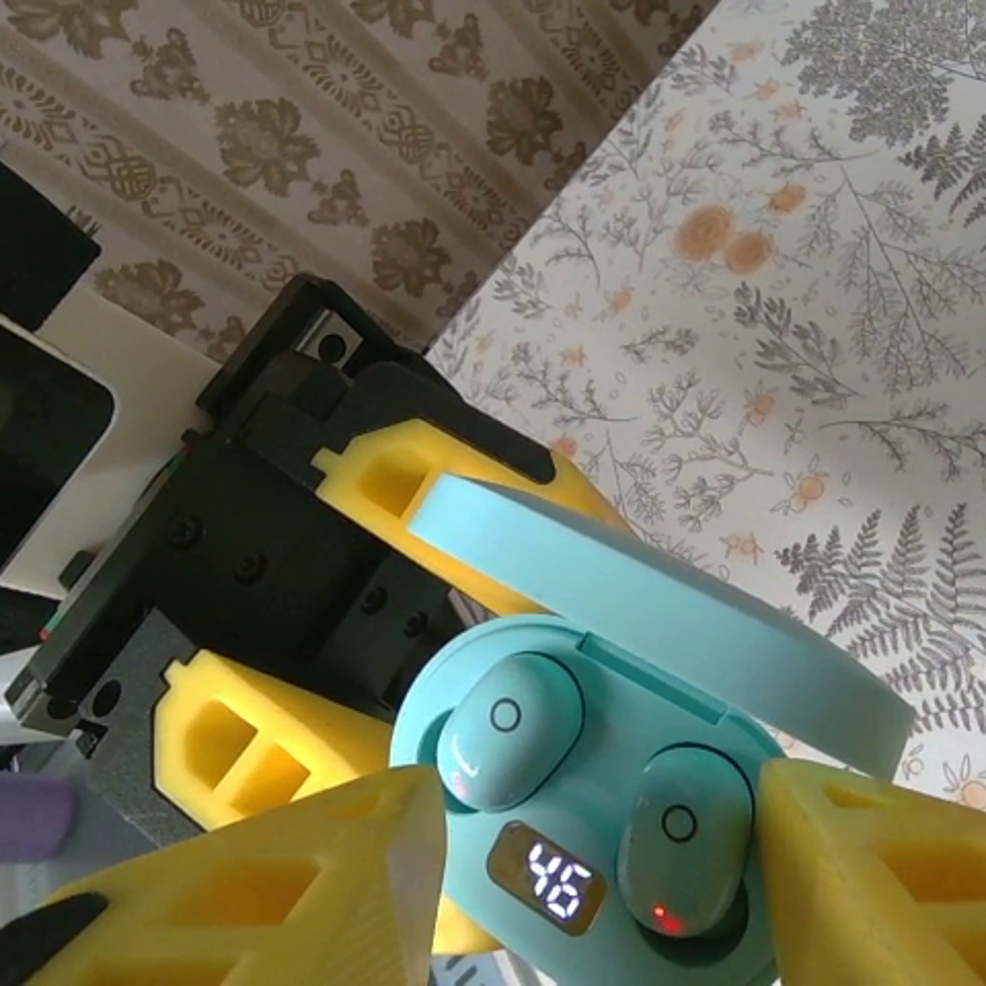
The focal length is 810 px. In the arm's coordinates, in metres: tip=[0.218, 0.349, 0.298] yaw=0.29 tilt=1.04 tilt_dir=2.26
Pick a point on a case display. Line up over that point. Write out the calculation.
Case display: at (559, 882)
Where the gripper would land: (625, 801)
Offset right in the image ≈ -0.011 m
Offset up in the image ≈ -0.008 m
Image right, in the arm's axes = (cos(yaw), sin(yaw)) = (cos(0.29), sin(0.29)) = (0.958, 0.286)
Image up, in the arm's axes = (-sin(yaw), cos(yaw)) = (-0.286, 0.958)
Move = offset right * image right + offset up * image up = -0.011 * (0.958, 0.286) + (-0.008) * (-0.286, 0.958) = (-0.008, -0.011) m
Target = tip + move = (0.218, 0.349) + (-0.008, -0.011) = (0.210, 0.338) m
Distance to move = sqrt((-0.008)^2 + (-0.011)^2) = 0.014 m
Lined up before the move (within 0.02 m)? 0.014 < 0.02, so yes
